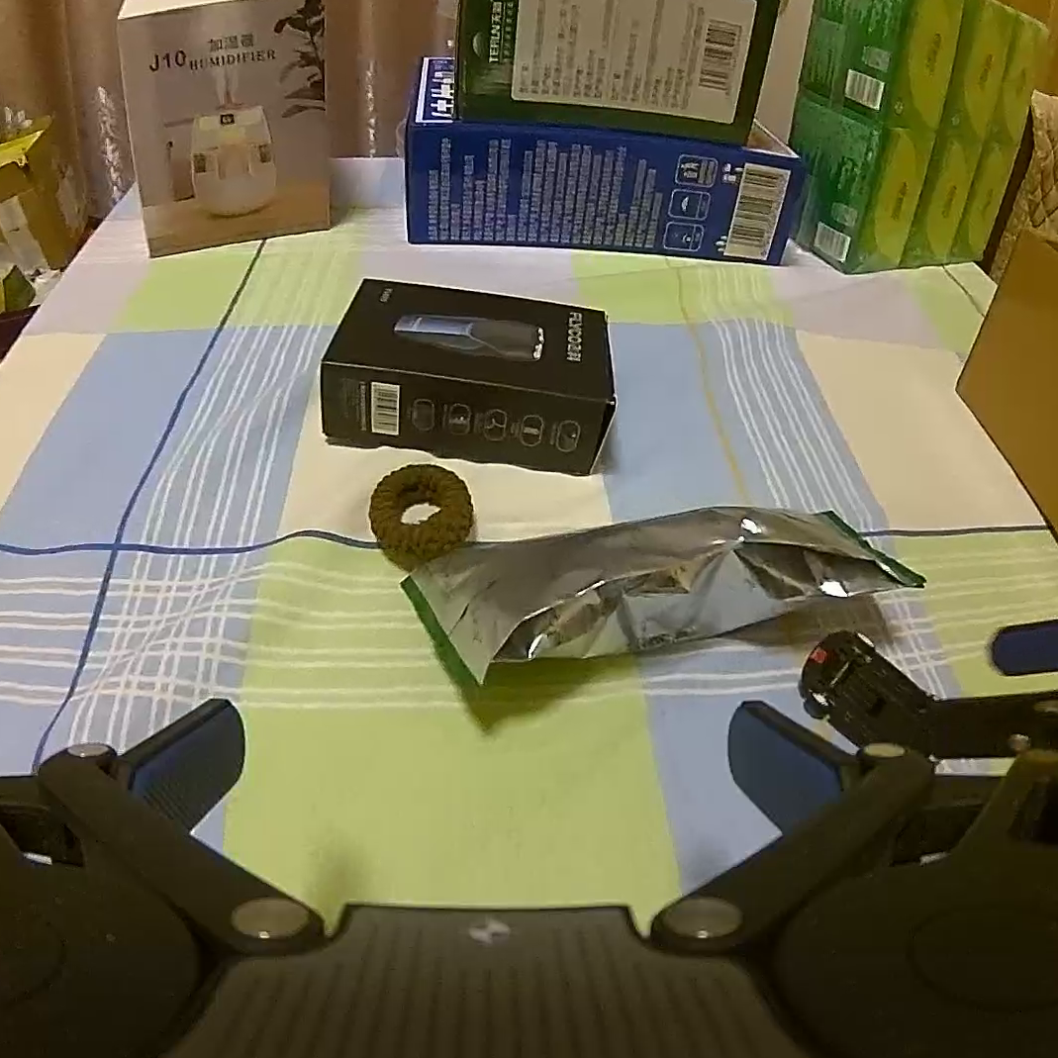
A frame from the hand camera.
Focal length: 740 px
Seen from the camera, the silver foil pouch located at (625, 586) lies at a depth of 24.1 cm.
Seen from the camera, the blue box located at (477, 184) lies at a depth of 45.2 cm.
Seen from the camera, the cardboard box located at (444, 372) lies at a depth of 31.2 cm.
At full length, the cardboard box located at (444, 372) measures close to 12.7 cm.
